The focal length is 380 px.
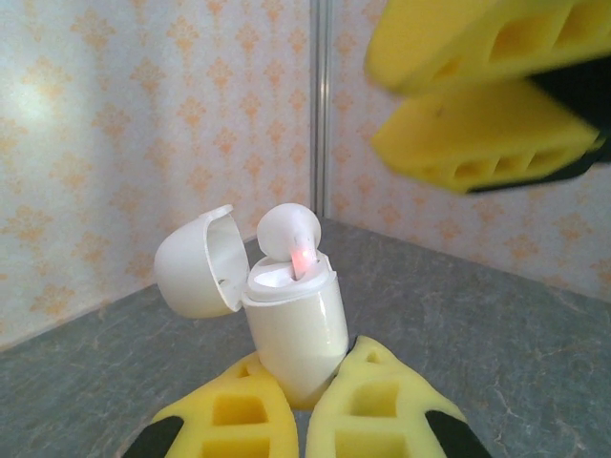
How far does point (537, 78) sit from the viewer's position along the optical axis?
0.372 ft

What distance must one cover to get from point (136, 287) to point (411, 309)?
47.2 cm

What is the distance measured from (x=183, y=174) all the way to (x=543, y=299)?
0.66 metres

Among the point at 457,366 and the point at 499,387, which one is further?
the point at 457,366

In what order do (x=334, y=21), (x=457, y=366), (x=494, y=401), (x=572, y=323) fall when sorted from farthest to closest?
1. (x=334, y=21)
2. (x=572, y=323)
3. (x=457, y=366)
4. (x=494, y=401)

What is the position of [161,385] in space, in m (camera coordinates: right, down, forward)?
(-0.171, 0.192, 0.458)

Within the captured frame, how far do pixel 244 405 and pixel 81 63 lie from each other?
602 mm

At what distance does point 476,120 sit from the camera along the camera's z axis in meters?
0.12

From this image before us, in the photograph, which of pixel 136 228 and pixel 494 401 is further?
pixel 136 228

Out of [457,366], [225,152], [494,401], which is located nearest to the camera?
[494,401]

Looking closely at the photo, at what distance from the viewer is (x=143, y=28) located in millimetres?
572

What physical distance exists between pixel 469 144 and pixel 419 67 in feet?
0.13

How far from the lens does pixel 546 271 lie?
705mm

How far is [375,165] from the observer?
87.5 centimetres

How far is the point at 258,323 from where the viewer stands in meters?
0.07

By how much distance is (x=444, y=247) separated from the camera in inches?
32.50

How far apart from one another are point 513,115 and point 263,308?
3.81 inches

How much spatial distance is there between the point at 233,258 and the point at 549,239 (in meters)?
0.76

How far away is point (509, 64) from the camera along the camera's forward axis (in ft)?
0.27

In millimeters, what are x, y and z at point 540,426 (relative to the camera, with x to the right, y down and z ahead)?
(260, 213, 403)

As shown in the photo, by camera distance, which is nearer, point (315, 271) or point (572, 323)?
point (315, 271)

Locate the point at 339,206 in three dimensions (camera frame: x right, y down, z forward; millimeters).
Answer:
(100, -61, 982)

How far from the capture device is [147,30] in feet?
1.89
